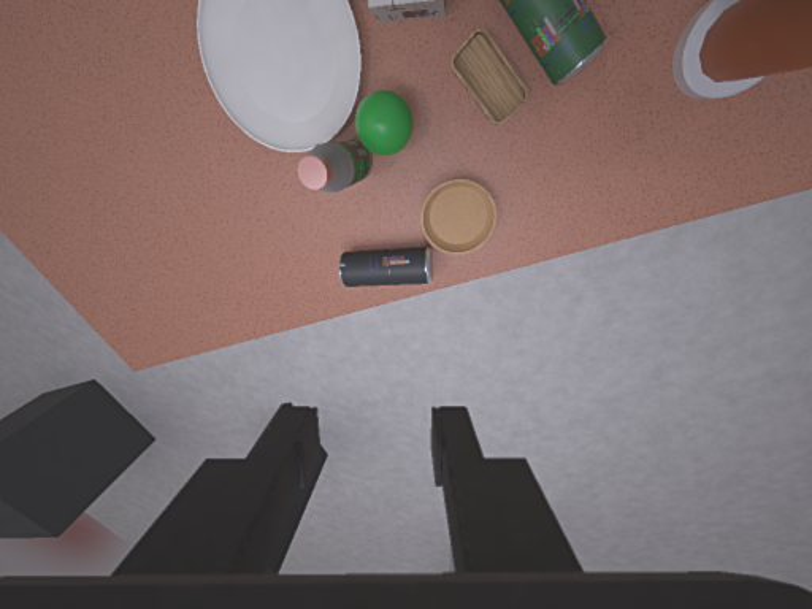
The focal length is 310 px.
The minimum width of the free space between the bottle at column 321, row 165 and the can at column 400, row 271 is 9.2 cm.
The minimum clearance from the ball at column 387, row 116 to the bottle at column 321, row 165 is 0.8 cm.
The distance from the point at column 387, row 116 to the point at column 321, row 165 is 9.7 cm.
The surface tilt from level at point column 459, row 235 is 2 degrees.
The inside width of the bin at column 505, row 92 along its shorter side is 4.0 cm.
